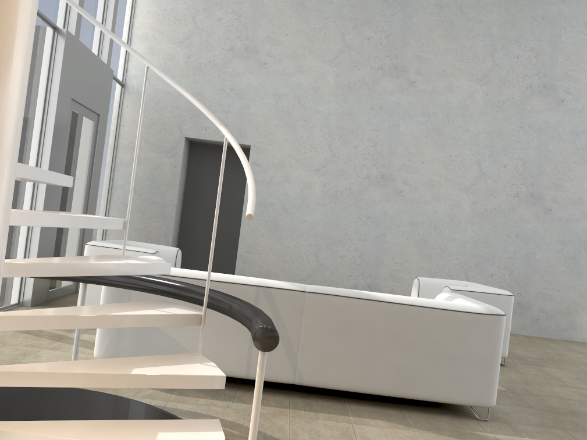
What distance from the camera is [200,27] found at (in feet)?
23.0

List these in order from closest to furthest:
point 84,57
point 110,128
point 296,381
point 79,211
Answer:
1. point 296,381
2. point 84,57
3. point 79,211
4. point 110,128

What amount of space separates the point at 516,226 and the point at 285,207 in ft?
10.3

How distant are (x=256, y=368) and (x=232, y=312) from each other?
988mm

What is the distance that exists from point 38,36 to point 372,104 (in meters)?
4.11

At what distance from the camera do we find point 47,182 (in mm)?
2518

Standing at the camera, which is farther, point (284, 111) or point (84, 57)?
point (284, 111)

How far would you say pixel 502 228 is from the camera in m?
7.01

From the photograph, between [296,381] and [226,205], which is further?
[226,205]

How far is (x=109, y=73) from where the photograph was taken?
619 centimetres

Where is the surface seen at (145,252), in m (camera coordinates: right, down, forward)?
(-1.34, 0.29, 4.65)

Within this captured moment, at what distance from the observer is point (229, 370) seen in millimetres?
3230

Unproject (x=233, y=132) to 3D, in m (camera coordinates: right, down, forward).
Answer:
(-0.81, -1.19, 6.99)

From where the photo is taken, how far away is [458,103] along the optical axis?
702 cm

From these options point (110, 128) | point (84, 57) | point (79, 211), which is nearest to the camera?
point (84, 57)

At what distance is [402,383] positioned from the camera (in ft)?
10.6

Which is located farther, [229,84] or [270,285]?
[229,84]

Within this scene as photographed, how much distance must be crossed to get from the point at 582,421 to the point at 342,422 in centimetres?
179

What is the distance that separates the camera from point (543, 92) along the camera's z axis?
7.03m

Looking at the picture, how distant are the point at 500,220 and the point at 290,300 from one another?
473 cm

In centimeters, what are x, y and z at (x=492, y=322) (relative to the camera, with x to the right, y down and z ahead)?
(125, 64, 325)

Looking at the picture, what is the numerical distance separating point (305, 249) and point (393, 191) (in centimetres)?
142

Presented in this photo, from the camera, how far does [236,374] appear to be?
3.23 metres
